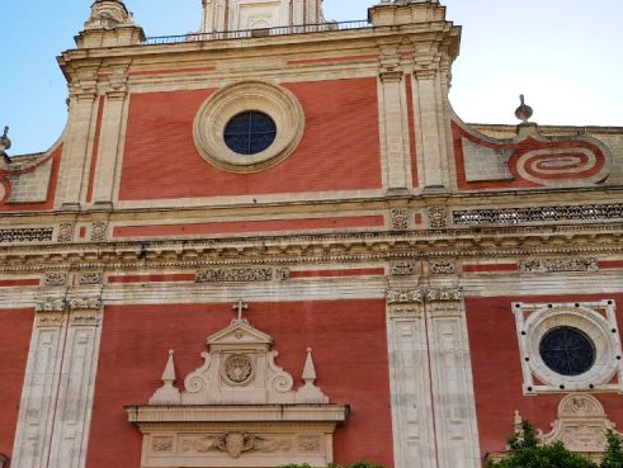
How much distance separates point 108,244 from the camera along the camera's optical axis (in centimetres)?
1983

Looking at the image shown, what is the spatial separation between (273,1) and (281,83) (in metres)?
4.46

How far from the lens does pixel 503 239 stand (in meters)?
19.3

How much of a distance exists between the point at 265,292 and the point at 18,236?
20.8 feet

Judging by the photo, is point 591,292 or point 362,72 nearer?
point 591,292

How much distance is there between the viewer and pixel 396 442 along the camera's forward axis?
57.5 ft

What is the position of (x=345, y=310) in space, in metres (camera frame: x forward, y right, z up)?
(19.06, 0.74, -1.67)

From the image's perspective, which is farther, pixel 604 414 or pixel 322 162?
pixel 322 162

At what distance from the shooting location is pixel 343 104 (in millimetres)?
21965

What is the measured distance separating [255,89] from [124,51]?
3.68 meters

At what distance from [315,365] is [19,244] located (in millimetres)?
7585

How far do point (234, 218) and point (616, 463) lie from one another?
10.5 metres

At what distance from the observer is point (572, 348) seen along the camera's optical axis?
60.9 ft

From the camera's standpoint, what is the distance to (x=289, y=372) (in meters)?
18.4

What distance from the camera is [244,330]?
1883cm

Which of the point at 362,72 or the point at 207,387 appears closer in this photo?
the point at 207,387

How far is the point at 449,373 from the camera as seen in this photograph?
18.2m

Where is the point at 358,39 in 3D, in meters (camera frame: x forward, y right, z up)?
(22.53, 1.16, 4.91)

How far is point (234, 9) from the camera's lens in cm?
2584

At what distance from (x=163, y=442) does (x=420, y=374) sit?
5.54 m

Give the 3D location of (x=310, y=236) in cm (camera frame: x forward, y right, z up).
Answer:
(1954, -4, -6)
